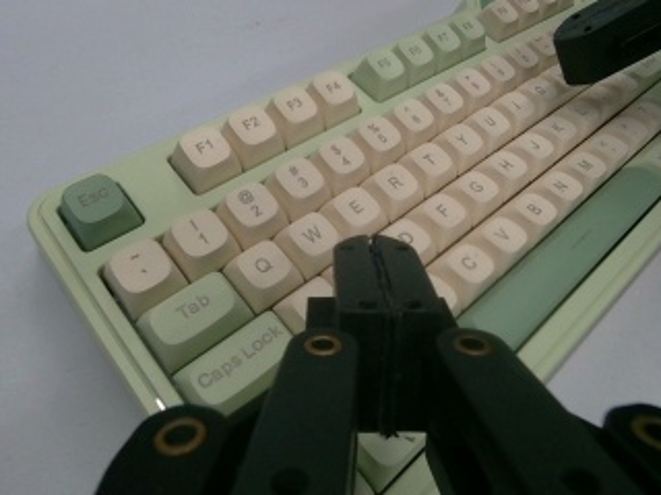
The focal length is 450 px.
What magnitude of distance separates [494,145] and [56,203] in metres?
0.16

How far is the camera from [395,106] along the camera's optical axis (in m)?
0.18

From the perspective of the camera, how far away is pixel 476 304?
5.48 inches

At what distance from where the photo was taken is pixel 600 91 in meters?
0.21

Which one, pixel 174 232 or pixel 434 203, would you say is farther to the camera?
pixel 434 203

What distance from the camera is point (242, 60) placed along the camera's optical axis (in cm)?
23.8

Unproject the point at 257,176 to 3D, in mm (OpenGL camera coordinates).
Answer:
(-25, 25, -153)

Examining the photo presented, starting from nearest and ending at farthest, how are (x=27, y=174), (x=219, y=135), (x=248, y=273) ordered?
(x=248, y=273)
(x=219, y=135)
(x=27, y=174)

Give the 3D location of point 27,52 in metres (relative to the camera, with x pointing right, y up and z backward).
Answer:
(-0.154, 0.100, -0.222)

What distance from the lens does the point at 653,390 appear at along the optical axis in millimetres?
157

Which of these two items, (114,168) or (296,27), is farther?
(296,27)

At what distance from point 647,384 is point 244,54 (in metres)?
0.23

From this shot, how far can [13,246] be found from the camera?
6.31 inches

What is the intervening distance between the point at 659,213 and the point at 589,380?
0.07 meters

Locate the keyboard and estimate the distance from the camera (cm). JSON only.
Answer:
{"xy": [226, 194], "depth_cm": 14.8}

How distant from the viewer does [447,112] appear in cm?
17.9

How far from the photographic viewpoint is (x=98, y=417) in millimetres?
131

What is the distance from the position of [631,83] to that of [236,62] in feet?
0.64
